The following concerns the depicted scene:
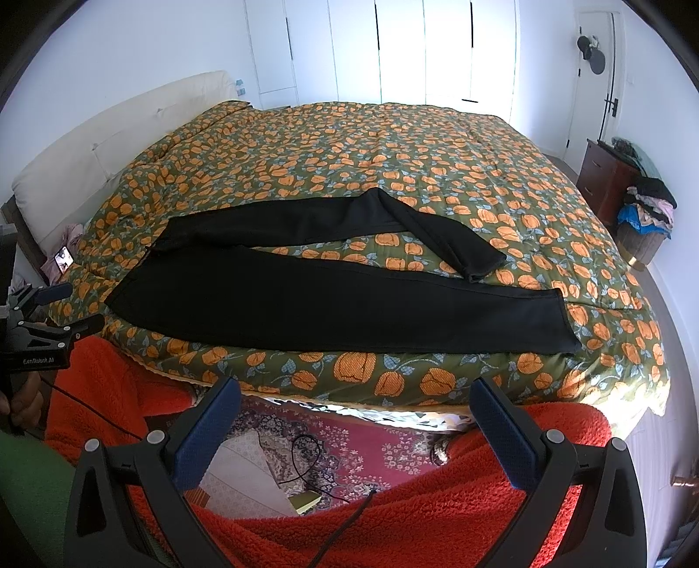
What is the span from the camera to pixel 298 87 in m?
1.83

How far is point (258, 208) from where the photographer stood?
61.8 cm

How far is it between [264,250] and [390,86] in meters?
2.18

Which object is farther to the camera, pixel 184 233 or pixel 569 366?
pixel 184 233

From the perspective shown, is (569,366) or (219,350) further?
(219,350)

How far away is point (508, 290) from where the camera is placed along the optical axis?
37.7 centimetres

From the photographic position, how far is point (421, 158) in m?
0.73

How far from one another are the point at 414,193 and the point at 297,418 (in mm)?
687

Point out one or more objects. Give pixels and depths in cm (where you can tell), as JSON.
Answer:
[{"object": "pants", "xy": [332, 296], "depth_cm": 39.3}, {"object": "patterned rug", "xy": [332, 441], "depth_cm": 67.7}, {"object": "cream headboard", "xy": [109, 131]}, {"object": "brown dresser", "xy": [607, 184]}]

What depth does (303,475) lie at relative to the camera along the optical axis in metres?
0.61

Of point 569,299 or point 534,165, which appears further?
point 534,165

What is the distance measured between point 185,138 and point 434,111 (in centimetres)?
135.8

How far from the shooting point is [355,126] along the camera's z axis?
107.8 centimetres

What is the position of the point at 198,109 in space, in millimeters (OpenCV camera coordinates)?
(-909, -1113, 1079)

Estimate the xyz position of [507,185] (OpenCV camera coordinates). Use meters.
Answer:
(0.427, -0.318, 0.612)

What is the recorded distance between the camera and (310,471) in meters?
0.62

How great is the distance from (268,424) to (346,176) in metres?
0.74

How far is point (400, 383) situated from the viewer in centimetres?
29.7
